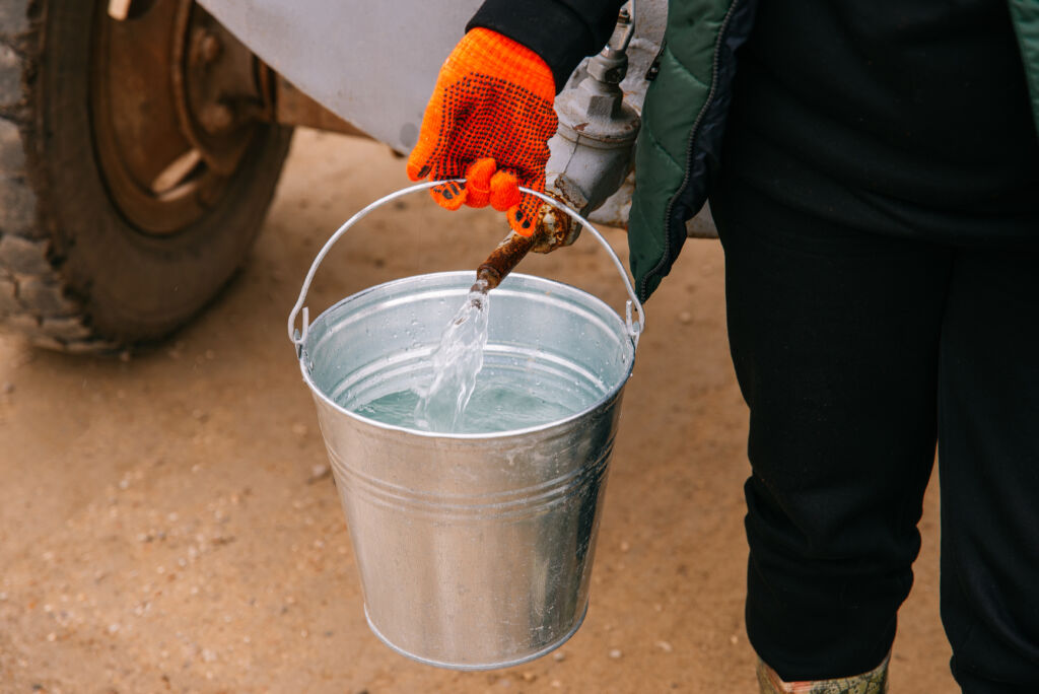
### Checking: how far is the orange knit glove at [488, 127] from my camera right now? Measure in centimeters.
About 131.6 cm

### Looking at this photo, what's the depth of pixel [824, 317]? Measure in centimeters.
About 125.7 cm

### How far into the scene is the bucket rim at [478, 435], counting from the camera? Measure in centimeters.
About 126.7 cm

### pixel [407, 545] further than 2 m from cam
No

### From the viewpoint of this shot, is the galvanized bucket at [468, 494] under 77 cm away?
No

